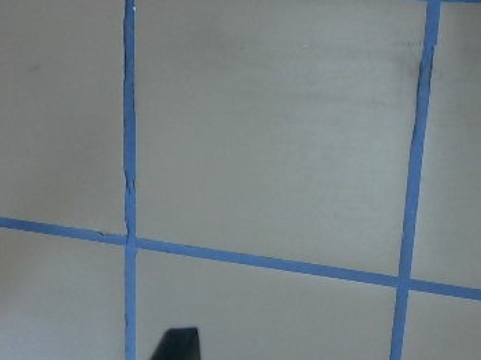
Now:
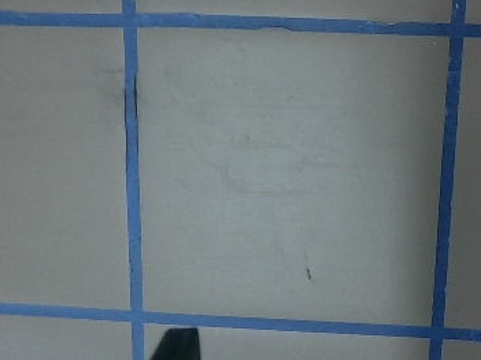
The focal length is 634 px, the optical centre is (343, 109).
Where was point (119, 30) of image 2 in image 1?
[423, 3]
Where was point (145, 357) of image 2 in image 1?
[406, 324]
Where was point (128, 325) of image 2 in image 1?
[393, 290]
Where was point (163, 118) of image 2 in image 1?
[455, 93]
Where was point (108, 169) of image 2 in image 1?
[393, 139]
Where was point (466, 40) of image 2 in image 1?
out of view
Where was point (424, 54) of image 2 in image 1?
out of view
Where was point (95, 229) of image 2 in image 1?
[372, 196]
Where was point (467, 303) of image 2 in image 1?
out of view
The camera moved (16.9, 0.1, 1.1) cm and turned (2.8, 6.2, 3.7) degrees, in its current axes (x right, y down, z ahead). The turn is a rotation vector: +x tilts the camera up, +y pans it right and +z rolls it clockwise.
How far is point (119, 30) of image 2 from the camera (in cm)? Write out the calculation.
Same point in image 1: (423, 3)
Lens distortion: small
Corrected for the turn = (423, 3) rotated by (-2.8, -6.2, -3.7) degrees = (348, 33)
Shift in x = 348 − 119 = 229 px
Pixels from centre = 348 − 343 = 5 px
Depth = (focal length × move right − pixels from centre × move ahead) ÷ shift = (634 × 16.9 − 5 × 1.1) ÷ 229 = (10714.6 − 5.5) ÷ 229 = 10709.1 ÷ 229 = 46.8 cm
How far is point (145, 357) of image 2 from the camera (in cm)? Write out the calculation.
Same point in image 1: (406, 324)
Lens distortion: small
Corrected for the turn = (406, 324) rotated by (-2.8, -6.2, -3.7) degrees = (353, 355)
Shift in x = 353 − 145 = 208 px
Pixels from centre = 353 − 343 = 10 px
Depth = (focal length × move right − pixels from centre × move ahead) ÷ shift = (634 × 16.9 − 10 × 1.1) ÷ 208 = (10714.6 − 11) ÷ 208 = 10703.6 ÷ 208 = 51.5 cm
